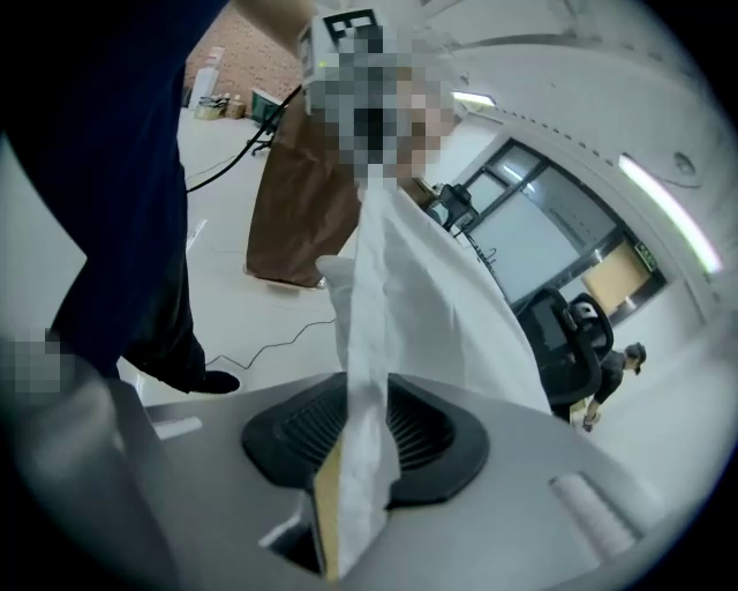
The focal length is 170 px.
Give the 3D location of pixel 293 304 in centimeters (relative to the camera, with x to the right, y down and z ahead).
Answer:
(-47.1, 9.0, 101.0)

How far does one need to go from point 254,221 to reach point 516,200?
11.698ft

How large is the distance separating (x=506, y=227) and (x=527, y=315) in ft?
8.32

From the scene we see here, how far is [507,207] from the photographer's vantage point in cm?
235.7

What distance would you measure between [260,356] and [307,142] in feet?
2.97

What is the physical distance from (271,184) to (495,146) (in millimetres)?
4120

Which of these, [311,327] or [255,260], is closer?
[255,260]

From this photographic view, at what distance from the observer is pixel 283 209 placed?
54.3 cm

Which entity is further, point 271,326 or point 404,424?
point 271,326

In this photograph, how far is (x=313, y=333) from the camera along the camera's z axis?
38.39 inches

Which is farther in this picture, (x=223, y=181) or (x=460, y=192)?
(x=460, y=192)

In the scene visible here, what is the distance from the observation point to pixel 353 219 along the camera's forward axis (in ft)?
2.12

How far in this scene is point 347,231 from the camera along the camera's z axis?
68.8 centimetres

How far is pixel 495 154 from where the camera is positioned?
97.95 inches

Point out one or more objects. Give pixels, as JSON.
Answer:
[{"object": "cloth", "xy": [381, 287]}, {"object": "tan strip", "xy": [326, 508]}]

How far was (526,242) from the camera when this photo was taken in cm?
207.0

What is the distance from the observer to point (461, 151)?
110.88 inches

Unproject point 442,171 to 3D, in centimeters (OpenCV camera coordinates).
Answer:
(155.3, -256.3, 320.3)
